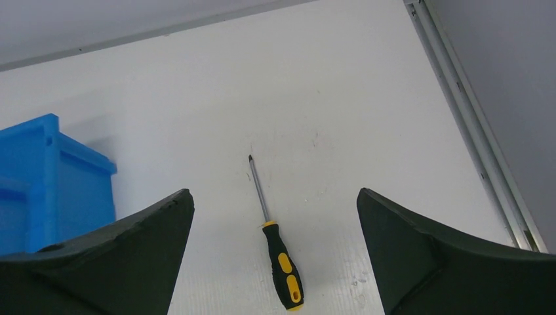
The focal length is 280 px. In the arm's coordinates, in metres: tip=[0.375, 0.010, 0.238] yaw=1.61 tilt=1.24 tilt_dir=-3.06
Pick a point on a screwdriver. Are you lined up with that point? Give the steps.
Screwdriver: pixel (286, 278)
Spot straight below the gripper: (298, 235)
Offset right in the picture ≈ -0.013 m
Offset up in the picture ≈ -0.050 m
Picture right, in the arm's axes = (cos(yaw), sin(yaw)) = (cos(1.61), sin(1.61)) = (-0.039, 0.999)
Picture up, in the arm's axes = (-sin(yaw), cos(yaw)) = (-0.999, -0.039)
Move = offset right × picture right + offset up × picture up = -0.013 × (-0.039, 0.999) + (-0.050) × (-0.999, -0.039) = (0.050, -0.011) m
New position = tip + move = (0.375, 0.010) + (0.050, -0.011) = (0.425, -0.001) m
Length of the move = √(0.050² + (-0.011)²) = 0.051 m
Lined up (within 0.02 m)? 0.051 ≥ 0.02, so no
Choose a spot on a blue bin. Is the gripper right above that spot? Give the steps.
Blue bin: pixel (56, 200)
Spot straight below the gripper: (298, 235)
Offset right in the picture ≈ -0.244 m
Offset up in the picture ≈ 0.028 m
Picture right, in the arm's axes = (cos(yaw), sin(yaw)) = (cos(1.61), sin(1.61)) = (-0.039, 0.999)
Picture up, in the arm's axes = (-sin(yaw), cos(yaw)) = (-0.999, -0.039)
Move = offset right × picture right + offset up × picture up = -0.244 × (-0.039, 0.999) + 0.028 × (-0.999, -0.039) = (-0.018, -0.245) m
New position = tip + move = (0.375, 0.010) + (-0.018, -0.245) = (0.357, -0.235) m
Length of the move = √((-0.018)² + (-0.245)²) = 0.246 m
Lined up (within 0.02 m)? 0.246 ≥ 0.02, so no
